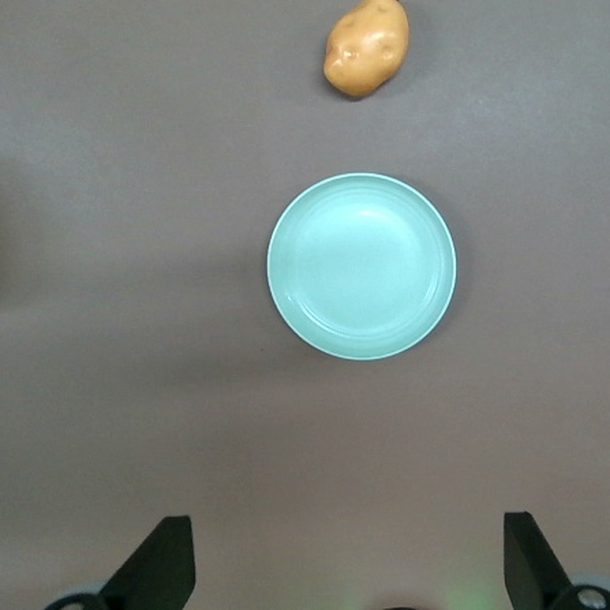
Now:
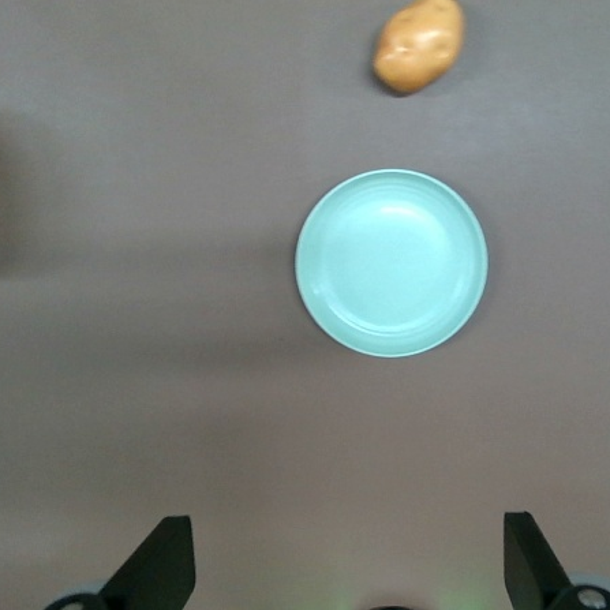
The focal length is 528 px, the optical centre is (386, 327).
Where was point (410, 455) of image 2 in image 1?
[400, 455]
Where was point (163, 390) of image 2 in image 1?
[152, 409]
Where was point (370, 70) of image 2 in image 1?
[323, 77]
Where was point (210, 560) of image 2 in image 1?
[214, 572]
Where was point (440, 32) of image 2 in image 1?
[383, 33]
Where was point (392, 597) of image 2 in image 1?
[398, 598]
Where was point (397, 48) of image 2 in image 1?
[343, 53]
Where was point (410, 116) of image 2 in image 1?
[367, 119]
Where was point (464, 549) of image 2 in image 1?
[464, 546]
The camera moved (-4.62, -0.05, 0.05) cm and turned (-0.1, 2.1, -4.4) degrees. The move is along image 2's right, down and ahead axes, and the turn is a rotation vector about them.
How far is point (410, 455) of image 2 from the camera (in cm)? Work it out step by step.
In image 1: (400, 455)
Lens distortion: small
Corrected for the turn = (400, 455) rotated by (0.1, -2.1, 4.4) degrees = (371, 454)
Disparity in x = 371 - 410 = -39 px
Pixels from centre = 371 - 386 = -15 px
Depth = (focal length · move right - pixels from centre · move ahead) / disparity = (528 · (-4.62) - (-15) · 0.05) / (-39) = (-2439.36 - (-0.75)) / (-39) = -2438.61 / (-39) = 62.5 cm
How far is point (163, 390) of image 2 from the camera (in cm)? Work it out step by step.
In image 1: (152, 409)
Lens distortion: small
Corrected for the turn = (152, 409) rotated by (0.1, -2.1, 4.4) degrees = (123, 390)
Disparity in x = 123 - 163 = -40 px
Pixels from centre = 123 - 386 = -263 px
Depth = (focal length · move right - pixels from centre · move ahead) / disparity = (528 · (-4.62) - (-263) · 0.05) / (-40) = (-2439.36 - (-13.15)) / (-40) = -2426.21 / (-40) = 60.7 cm
